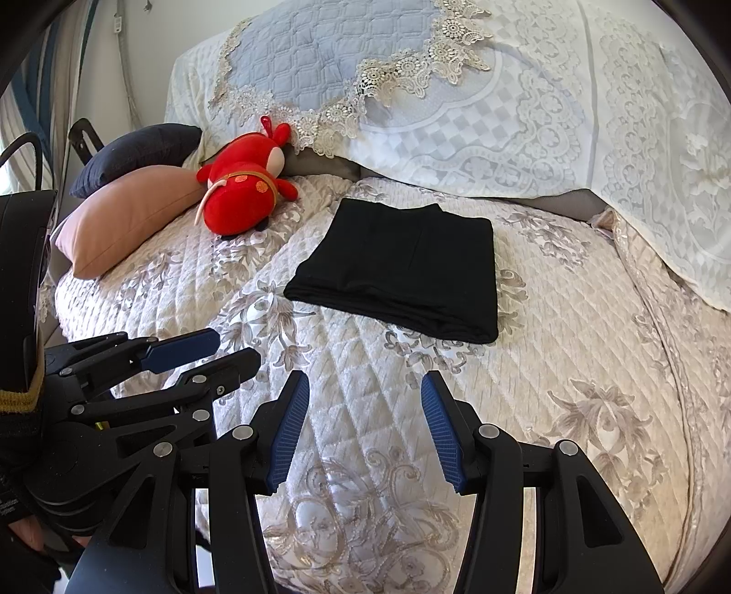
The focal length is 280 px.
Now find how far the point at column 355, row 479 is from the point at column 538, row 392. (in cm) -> Best guess: 15.5 cm.
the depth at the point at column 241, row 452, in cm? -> Depth: 6.7 cm.
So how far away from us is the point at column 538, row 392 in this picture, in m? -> Looks like 0.184 m.
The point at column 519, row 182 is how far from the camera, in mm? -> About 391 mm.
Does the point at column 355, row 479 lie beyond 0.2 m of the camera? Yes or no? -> no
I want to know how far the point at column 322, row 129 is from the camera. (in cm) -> It's roughly 48.6 cm from the lens.
